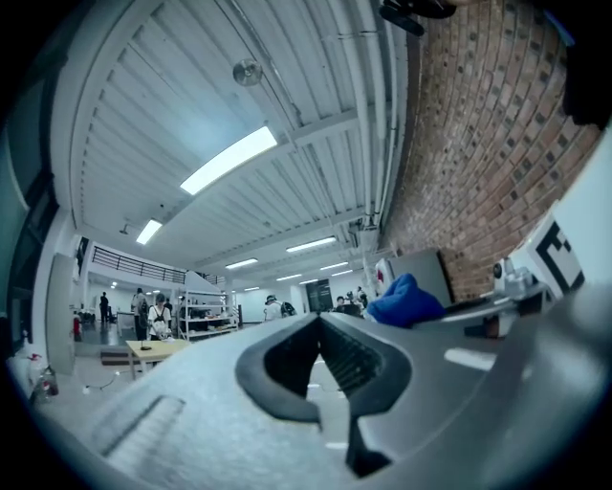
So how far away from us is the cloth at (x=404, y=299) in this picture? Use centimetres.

about 11.7 centimetres

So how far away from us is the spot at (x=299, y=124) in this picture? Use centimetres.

about 121.7 centimetres

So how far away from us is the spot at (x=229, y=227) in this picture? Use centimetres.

about 269.2 centimetres

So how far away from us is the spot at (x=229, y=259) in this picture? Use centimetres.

about 379.7 centimetres

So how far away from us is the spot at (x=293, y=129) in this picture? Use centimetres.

about 124.7 centimetres

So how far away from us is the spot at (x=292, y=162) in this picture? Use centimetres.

about 164.2 centimetres

